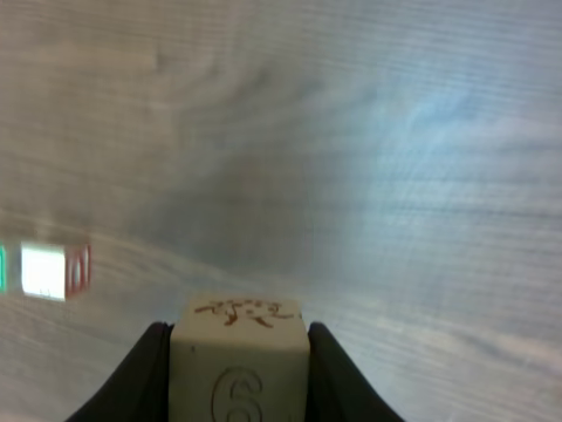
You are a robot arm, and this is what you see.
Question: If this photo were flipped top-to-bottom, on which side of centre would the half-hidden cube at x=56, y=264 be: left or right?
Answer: left

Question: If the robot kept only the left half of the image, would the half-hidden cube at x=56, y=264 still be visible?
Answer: yes

